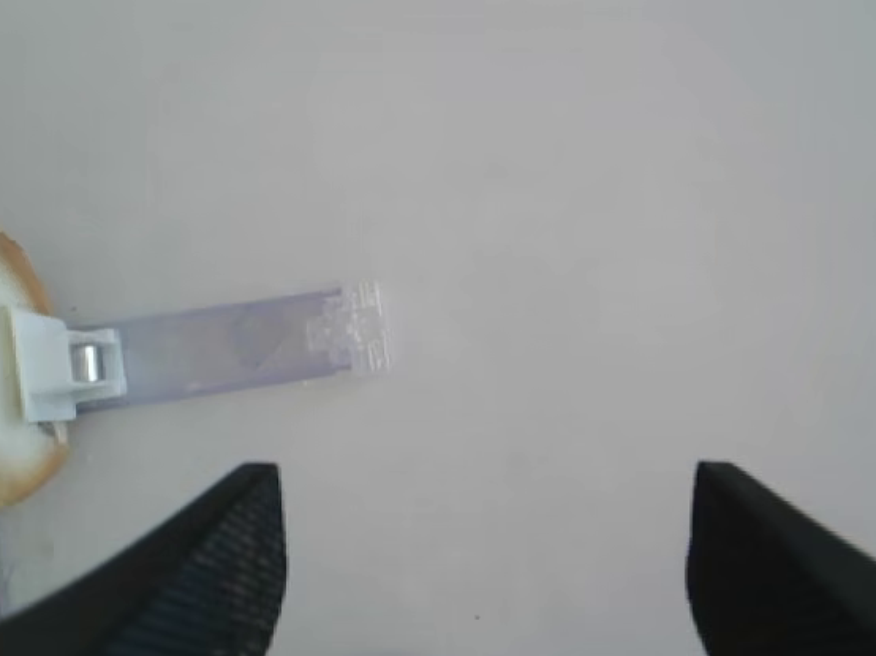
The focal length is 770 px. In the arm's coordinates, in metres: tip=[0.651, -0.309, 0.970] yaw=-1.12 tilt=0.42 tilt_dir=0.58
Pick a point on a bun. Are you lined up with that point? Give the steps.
Bun: pixel (21, 454)
Going straight down, the gripper lands at: (508, 434)
Gap right in the picture ≈ -0.163 m
Gap up in the picture ≈ -0.006 m
Picture right, in the arm's axes = (cos(yaw), sin(yaw)) = (cos(-1.12), sin(-1.12)) = (0.436, -0.900)
Picture up, in the arm's axes = (-sin(yaw), cos(yaw)) = (0.900, 0.436)
Move = gap right × picture right + gap up × picture up = -0.163 × (0.436, -0.900) + (-0.006) × (0.900, 0.436) = (-0.076, 0.144) m
New position = tip + move = (0.651, -0.309) + (-0.076, 0.144) = (0.575, -0.165) m
Distance to move = √((-0.076)² + 0.144²) = 0.163 m
Lined up (within 0.02 m)? 0.163 ≥ 0.02, so no
